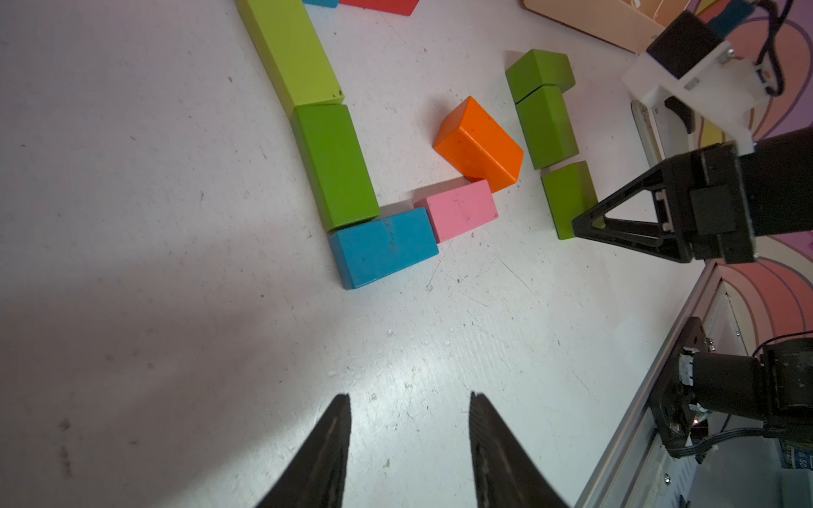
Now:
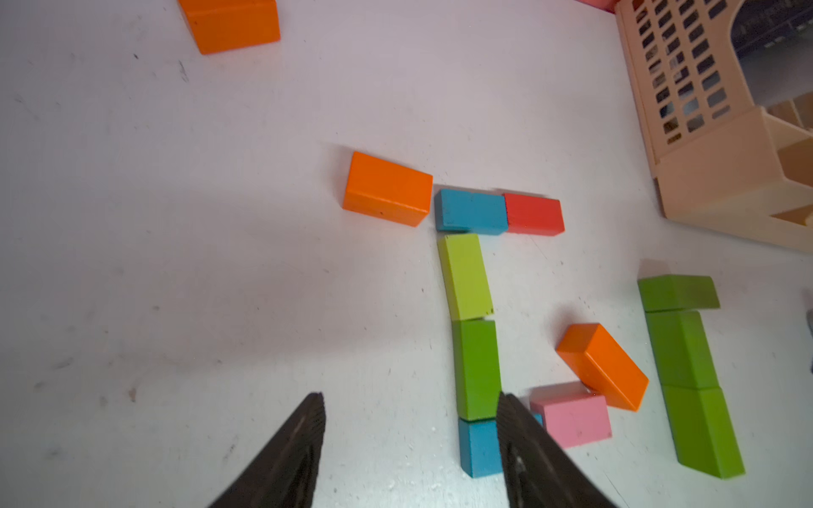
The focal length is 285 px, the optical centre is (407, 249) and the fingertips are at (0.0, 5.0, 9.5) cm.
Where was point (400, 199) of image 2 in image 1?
out of view
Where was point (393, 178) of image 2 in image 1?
out of view
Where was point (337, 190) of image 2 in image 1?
out of view
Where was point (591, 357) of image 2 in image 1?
[466, 132]
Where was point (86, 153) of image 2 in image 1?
out of view
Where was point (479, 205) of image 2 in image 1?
out of view
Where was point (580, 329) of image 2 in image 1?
[454, 112]
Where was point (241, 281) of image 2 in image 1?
out of view
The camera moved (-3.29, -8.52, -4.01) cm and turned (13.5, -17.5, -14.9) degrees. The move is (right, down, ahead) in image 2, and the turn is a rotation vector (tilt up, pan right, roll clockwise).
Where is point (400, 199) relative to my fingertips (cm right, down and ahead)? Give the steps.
In image 1: out of view, so can't triangulate
Estimated depth ≈ 19.6 cm
Right of the camera ≈ -0.5 cm
Down from the camera ≈ -3.2 cm
From the fingertips = (right, down, depth) - fingertips = (-0.5, -3.2, 19.6) - (0.0, 5.0, 9.5) = (-0.5, -8.2, 10.1) cm
Would the fingertips close on that exact spot? no
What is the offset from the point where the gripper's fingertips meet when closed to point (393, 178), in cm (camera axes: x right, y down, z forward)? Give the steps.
In image 1: out of view, so can't triangulate
Estimated depth ≈ 19.9 cm
Right of the camera ≈ -1.0 cm
Down from the camera ≈ -4.7 cm
From the fingertips = (right, down, depth) - fingertips = (-1.0, -4.7, 19.9) - (0.0, 5.0, 9.5) = (-1.0, -9.7, 10.4) cm
Would the fingertips close on that exact spot? no
